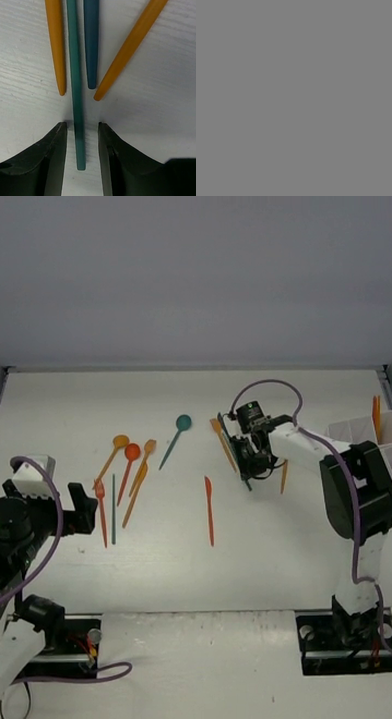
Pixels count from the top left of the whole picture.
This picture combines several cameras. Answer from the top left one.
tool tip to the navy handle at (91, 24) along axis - 2.4 cm
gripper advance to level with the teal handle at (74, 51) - 2.0 cm
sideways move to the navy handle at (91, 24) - right: 0.5 cm
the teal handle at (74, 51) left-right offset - left: 0.5 cm
